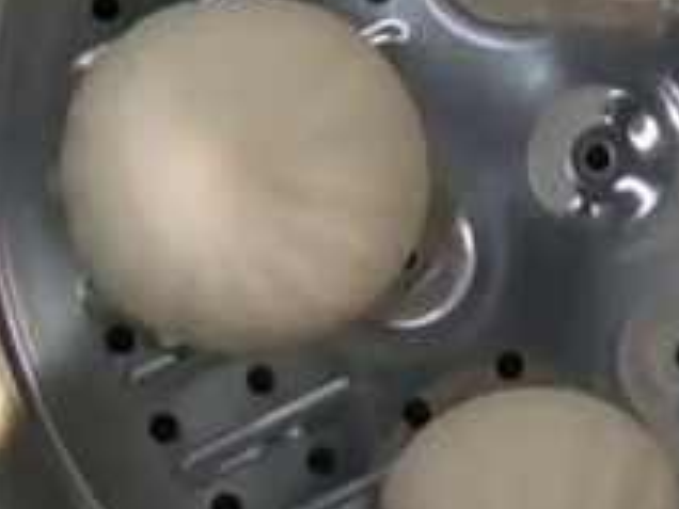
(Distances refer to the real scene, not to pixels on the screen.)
How far is the spot at pixel (91,235) away from the spot at pixel (674,219)? Answer: about 13.0 centimetres
Give me the depth of the spot at pixel (674,219). Answer: about 24.3 centimetres
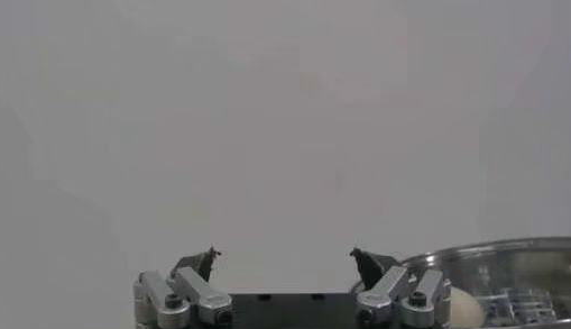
How far is the spot at pixel (415,70) away from the spot at pixel (541,16)? Answer: about 26.3 centimetres
Give me the depth of the spot at pixel (344,61). Answer: about 68.7 centimetres
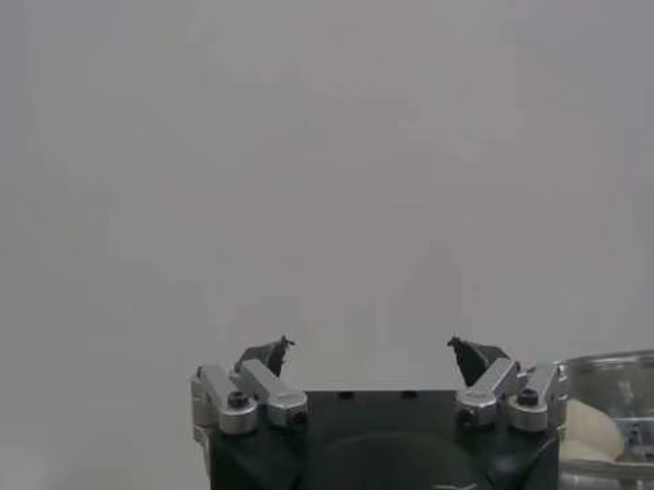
How far is the spot at pixel (465,19) away from the spot at pixel (231,338)? Answer: about 60.2 centimetres
Give me the depth of the spot at pixel (465,19). Answer: about 65.5 centimetres
